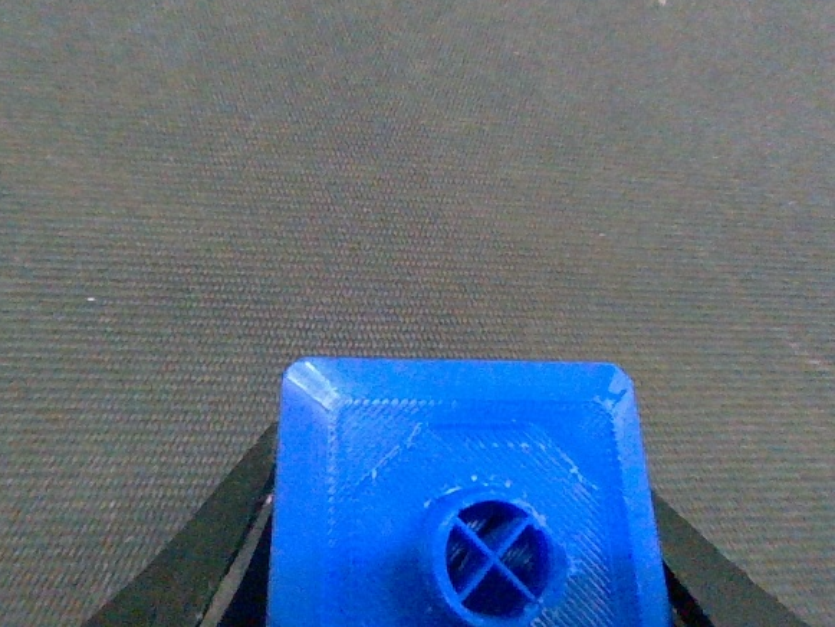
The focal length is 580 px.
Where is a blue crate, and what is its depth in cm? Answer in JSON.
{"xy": [469, 493], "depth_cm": 6.5}
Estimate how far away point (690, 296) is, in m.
0.168
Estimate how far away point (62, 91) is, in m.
0.177
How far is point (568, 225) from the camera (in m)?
0.175
